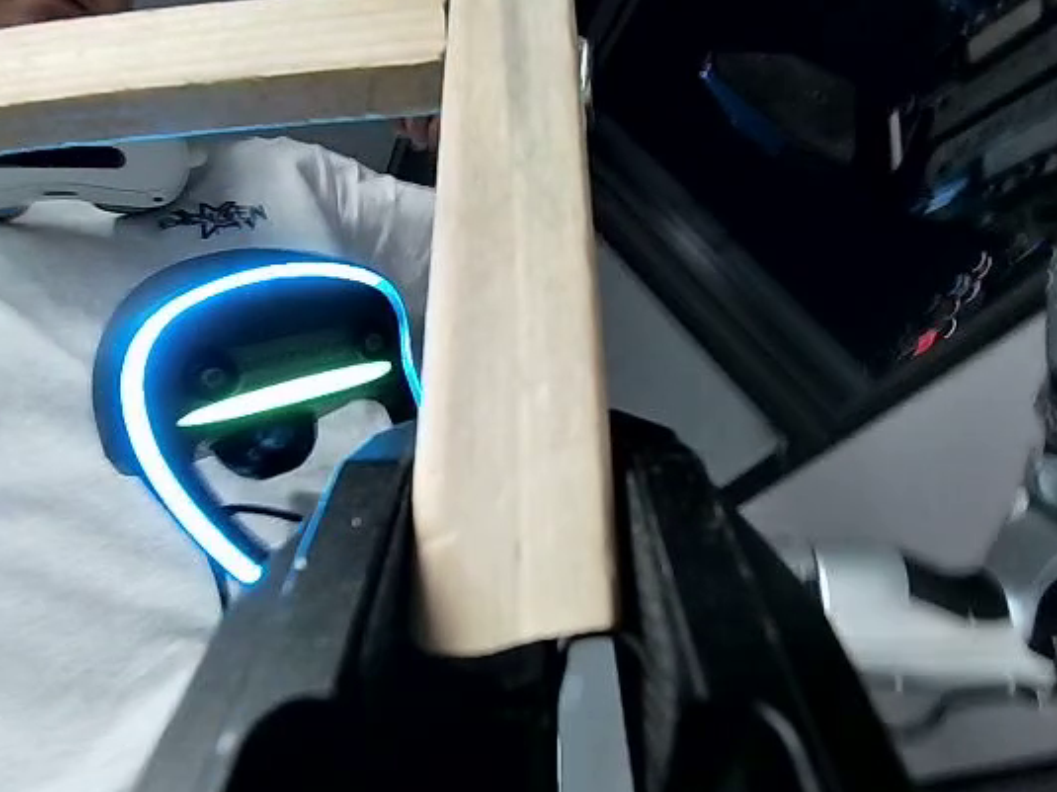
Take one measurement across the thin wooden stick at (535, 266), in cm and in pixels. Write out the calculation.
Actual size ~ 2.3 cm
Endpoints: (432, 272), (593, 264)
Size in the image = sqrt((593 - 432)**2 + (272 - 264)**2) = 161 px
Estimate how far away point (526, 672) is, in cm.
6.4
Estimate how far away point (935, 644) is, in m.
0.270
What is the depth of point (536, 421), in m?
0.073
